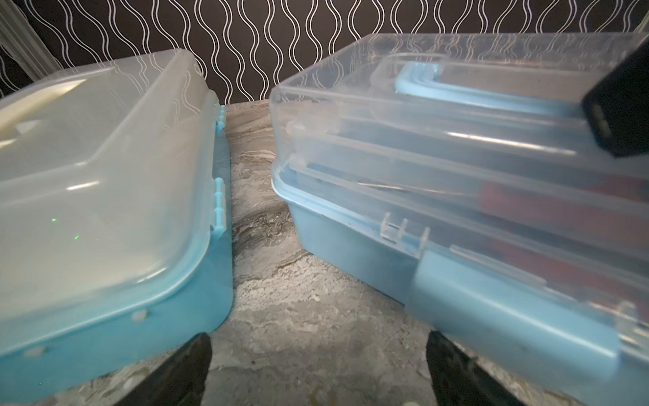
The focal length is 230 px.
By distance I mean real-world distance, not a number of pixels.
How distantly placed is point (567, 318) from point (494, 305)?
2.1 cm

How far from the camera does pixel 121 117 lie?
12.3 cm

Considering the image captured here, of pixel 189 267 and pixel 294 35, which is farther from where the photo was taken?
pixel 294 35

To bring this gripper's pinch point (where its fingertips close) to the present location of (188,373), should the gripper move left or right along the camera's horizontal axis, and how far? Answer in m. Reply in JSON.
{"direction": "left", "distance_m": 0.043}

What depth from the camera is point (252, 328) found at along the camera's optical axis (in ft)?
0.506

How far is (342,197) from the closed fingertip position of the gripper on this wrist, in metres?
0.062

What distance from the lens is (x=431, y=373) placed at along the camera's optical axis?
0.090 m

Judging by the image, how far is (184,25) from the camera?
1.438 ft

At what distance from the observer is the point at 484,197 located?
78 millimetres

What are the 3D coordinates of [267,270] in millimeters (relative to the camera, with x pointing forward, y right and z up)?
(184, -42, -59)

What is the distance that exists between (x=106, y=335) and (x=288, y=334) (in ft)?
0.312

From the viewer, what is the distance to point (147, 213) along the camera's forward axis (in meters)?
0.104

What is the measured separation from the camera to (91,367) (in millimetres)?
131

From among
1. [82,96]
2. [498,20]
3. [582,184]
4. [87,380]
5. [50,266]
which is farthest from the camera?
[498,20]

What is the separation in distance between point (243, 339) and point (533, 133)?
180mm

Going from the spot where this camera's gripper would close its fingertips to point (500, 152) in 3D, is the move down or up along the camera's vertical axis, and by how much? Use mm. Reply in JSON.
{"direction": "up", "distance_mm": 63}

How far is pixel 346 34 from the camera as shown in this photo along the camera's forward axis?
0.444 m

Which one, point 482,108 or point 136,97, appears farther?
point 136,97

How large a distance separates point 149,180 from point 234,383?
0.388 feet

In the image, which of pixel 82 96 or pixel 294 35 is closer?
pixel 82 96

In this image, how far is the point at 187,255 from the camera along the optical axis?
0.111 m

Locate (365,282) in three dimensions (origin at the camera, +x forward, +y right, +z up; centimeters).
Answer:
(16.1, 3.2, -6.0)

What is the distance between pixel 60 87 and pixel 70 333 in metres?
0.205

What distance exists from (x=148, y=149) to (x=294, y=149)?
78 mm

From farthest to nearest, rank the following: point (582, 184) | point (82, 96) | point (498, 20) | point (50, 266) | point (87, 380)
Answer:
point (498, 20) → point (82, 96) → point (87, 380) → point (50, 266) → point (582, 184)

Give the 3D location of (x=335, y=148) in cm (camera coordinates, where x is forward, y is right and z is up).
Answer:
(11.4, 0.8, 2.1)

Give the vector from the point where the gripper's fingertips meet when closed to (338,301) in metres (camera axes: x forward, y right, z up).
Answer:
(0.064, 0.013, -0.021)
